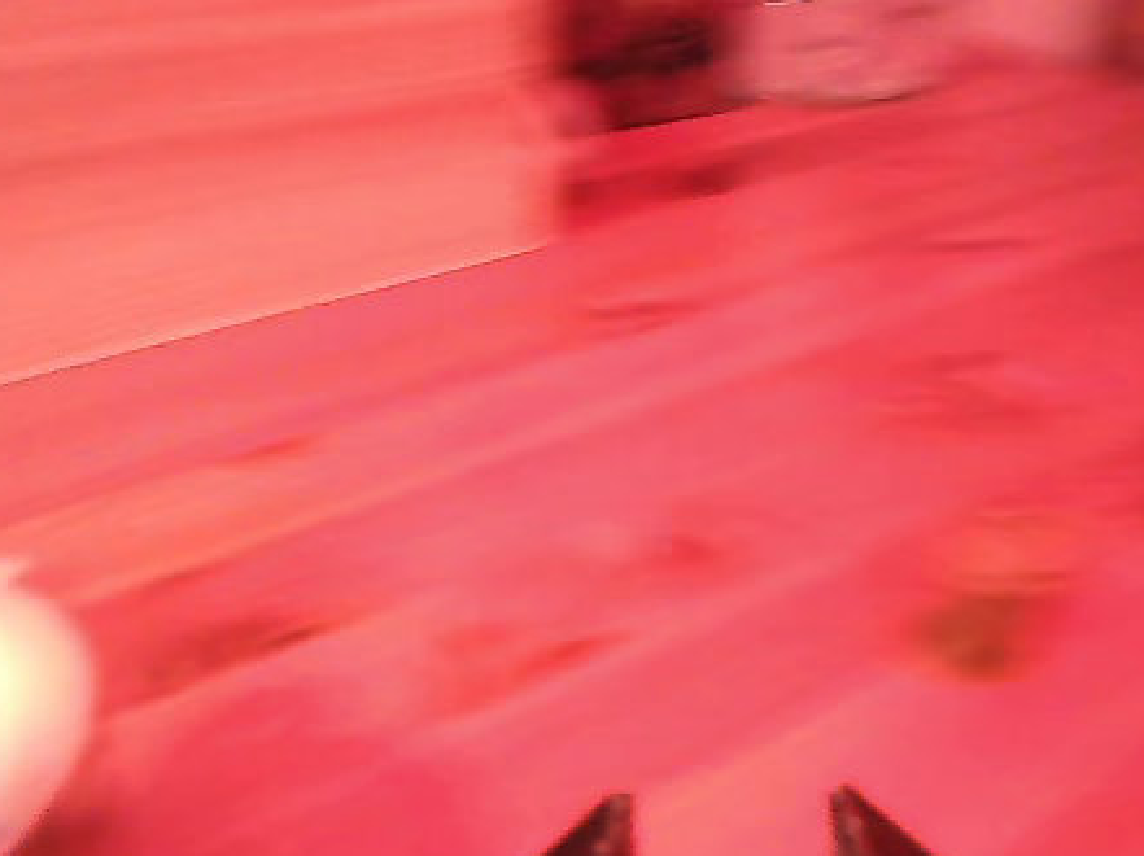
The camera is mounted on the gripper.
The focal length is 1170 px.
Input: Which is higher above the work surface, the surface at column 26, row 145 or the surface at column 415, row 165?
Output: The surface at column 26, row 145
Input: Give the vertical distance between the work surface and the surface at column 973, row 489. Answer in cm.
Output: 0.0 centimeters
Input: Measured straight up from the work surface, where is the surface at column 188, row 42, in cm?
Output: 9.8 centimeters
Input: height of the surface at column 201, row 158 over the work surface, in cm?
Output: 6.2 centimeters
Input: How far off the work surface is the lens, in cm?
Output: 20.1 centimeters
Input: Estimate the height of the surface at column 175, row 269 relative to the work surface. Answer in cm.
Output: 2.6 centimeters
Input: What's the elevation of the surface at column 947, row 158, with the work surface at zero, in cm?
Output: 0.0 centimeters
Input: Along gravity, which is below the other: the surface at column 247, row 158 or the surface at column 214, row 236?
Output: The surface at column 214, row 236
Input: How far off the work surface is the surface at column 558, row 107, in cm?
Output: 2.0 centimeters
